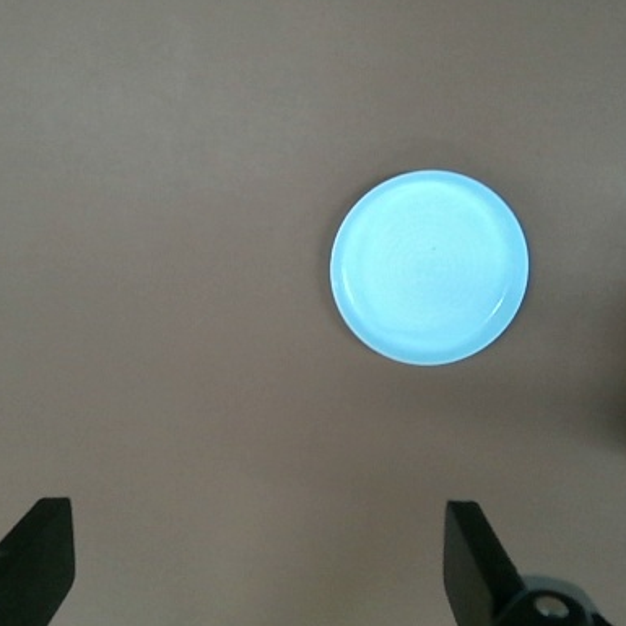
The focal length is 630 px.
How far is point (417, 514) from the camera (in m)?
0.659
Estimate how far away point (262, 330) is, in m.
0.642
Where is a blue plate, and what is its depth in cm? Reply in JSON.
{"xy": [428, 270], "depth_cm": 61.3}
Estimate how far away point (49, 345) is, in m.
0.665
